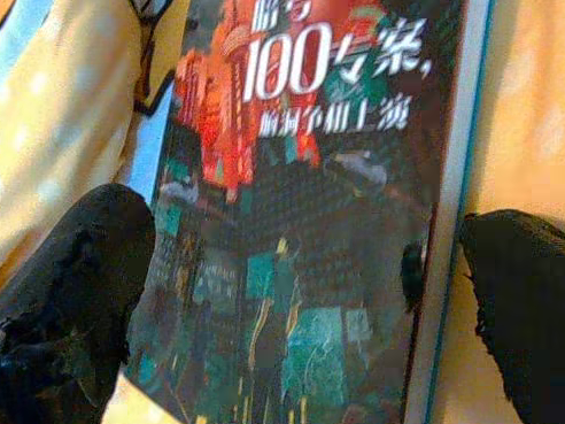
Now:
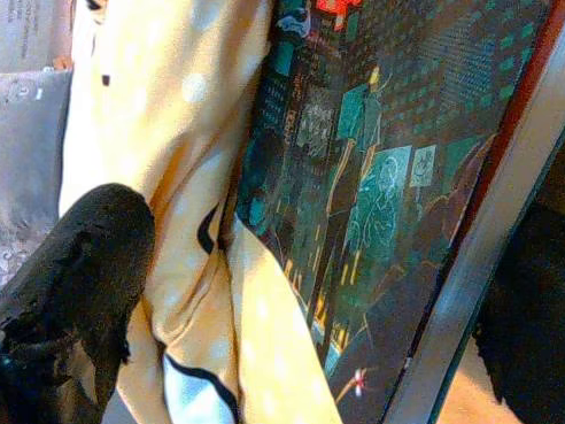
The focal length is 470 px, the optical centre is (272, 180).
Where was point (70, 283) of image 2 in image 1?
on the gripper
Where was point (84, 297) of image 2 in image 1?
on the gripper
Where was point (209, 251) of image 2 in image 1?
hidden
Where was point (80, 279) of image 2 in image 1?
on the gripper
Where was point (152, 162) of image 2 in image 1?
out of view
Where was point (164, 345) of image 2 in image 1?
out of view
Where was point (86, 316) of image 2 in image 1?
on the gripper
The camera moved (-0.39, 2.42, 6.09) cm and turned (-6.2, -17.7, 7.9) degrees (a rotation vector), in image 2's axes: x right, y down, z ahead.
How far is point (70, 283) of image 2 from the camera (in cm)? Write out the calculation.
Same point in image 1: it moves with the camera, so can't triangulate
Depth by eye ≈ 6.6 cm
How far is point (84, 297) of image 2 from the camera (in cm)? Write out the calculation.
Same point in image 1: it moves with the camera, so can't triangulate
Depth by eye ≈ 6.8 cm
